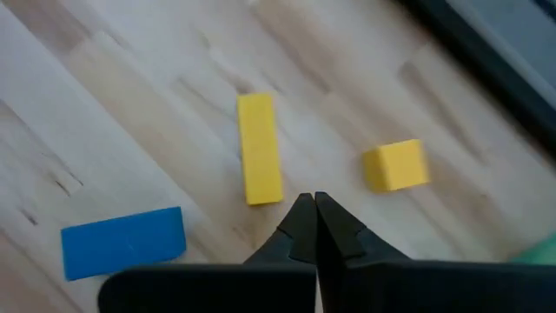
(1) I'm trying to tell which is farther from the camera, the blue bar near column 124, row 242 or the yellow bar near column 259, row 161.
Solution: the yellow bar
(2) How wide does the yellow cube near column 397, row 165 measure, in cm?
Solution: about 3.0 centimeters
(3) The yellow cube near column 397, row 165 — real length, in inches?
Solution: about 1.7 inches
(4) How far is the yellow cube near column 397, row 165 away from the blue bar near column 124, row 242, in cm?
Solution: about 17.3 centimeters
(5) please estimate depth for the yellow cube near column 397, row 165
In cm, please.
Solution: about 18.3 centimeters
